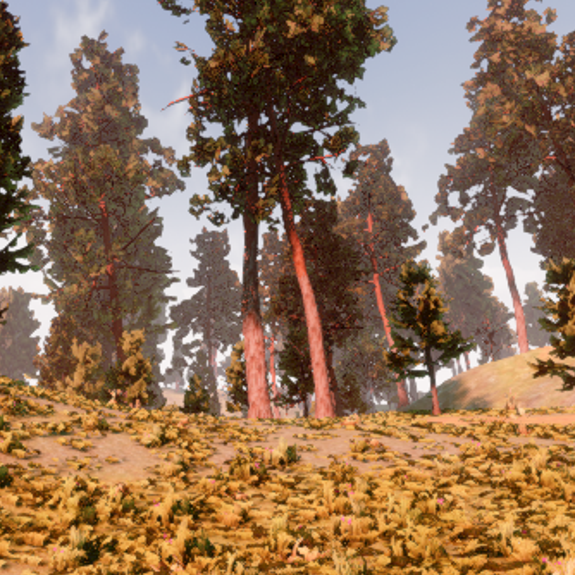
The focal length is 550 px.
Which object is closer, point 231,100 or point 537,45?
point 231,100

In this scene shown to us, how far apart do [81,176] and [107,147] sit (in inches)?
235

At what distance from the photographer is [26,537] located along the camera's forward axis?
702 centimetres

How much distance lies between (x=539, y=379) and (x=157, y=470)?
4813 centimetres

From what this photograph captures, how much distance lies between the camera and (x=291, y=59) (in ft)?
112

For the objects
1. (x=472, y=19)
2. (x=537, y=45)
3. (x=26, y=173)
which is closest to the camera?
(x=26, y=173)

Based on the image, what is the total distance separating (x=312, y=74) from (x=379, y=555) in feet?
103

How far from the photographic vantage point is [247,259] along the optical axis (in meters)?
31.9

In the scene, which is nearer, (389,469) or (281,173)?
(389,469)

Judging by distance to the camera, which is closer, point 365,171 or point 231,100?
point 231,100

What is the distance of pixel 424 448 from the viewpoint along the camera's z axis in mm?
13441

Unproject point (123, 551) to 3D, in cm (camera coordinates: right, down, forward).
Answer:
(-223, 352, 699)

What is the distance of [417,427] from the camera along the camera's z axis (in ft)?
56.2

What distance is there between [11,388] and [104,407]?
2.77m

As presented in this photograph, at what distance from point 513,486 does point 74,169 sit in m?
55.7

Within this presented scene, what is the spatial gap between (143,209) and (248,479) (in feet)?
229

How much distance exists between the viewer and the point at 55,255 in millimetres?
64440

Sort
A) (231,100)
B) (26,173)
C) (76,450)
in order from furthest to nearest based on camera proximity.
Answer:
(231,100)
(26,173)
(76,450)

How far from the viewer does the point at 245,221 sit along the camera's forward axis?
32.9m

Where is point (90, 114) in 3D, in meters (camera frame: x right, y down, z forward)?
(-25.01, -21.68, 66.23)

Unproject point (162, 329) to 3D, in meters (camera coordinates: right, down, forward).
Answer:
(-16.70, 5.45, 69.78)

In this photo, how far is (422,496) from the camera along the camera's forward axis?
861cm

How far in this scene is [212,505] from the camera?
895cm
